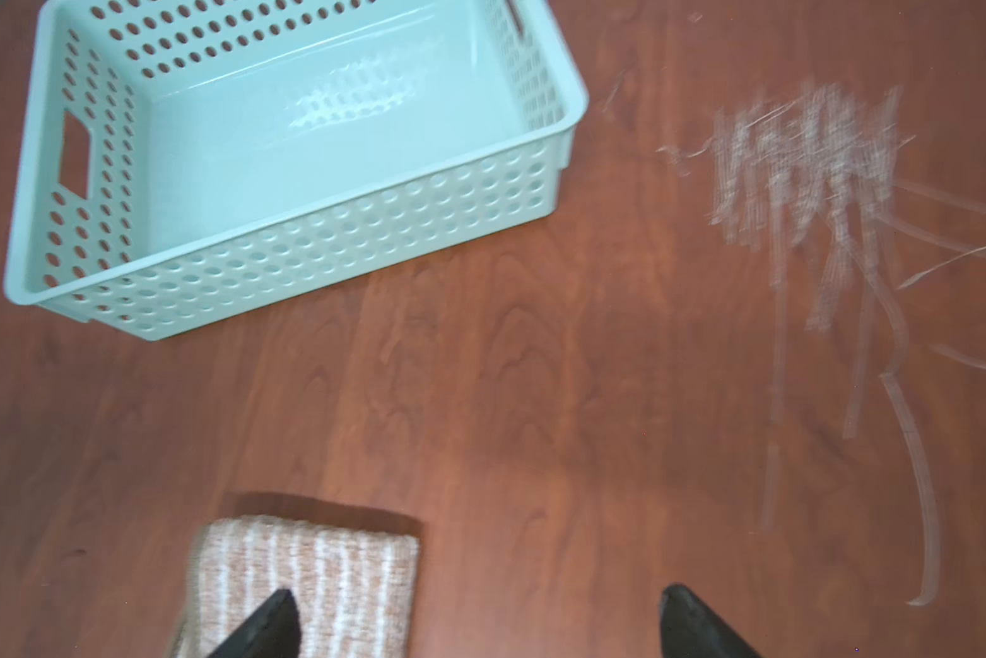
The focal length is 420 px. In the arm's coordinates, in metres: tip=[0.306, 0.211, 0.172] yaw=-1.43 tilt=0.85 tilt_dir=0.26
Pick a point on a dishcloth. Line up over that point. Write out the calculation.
Dishcloth: pixel (325, 576)
Where the gripper would land: (530, 579)
Gap right in the picture ≈ -0.114 m
Gap up in the picture ≈ 0.001 m
Picture right, in the arm's axes = (cos(yaw), sin(yaw)) = (cos(-1.43), sin(-1.43)) = (0.140, -0.990)
Picture up, in the arm's axes = (-sin(yaw), cos(yaw)) = (0.990, 0.140)
Move = gap right × picture right + gap up × picture up = -0.114 × (0.140, -0.990) + 0.001 × (0.990, 0.140) = (-0.015, 0.113) m
Goal = tip + move = (0.306, 0.211) + (-0.015, 0.113) = (0.291, 0.324) m
Length of the move = √((-0.015)² + 0.113²) = 0.114 m
Lined up before the move (within 0.02 m)? 0.114 ≥ 0.02, so no
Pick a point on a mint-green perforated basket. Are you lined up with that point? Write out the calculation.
Mint-green perforated basket: pixel (306, 269)
Where the gripper would land: (530, 579)
Gap right in the picture ≈ -0.140 m
Gap up in the picture ≈ 0.176 m
Picture right, in the arm's axes = (cos(yaw), sin(yaw)) = (cos(-1.43), sin(-1.43)) = (0.140, -0.990)
Picture up, in the arm's axes = (-sin(yaw), cos(yaw)) = (0.990, 0.140)
Move = gap right × picture right + gap up × picture up = -0.140 × (0.140, -0.990) + 0.176 × (0.990, 0.140) = (0.155, 0.163) m
Goal = tip + move = (0.306, 0.211) + (0.155, 0.163) = (0.461, 0.374) m
Length of the move = √(0.155² + 0.163²) = 0.225 m
Lined up (within 0.02 m)? 0.225 ≥ 0.02, so no
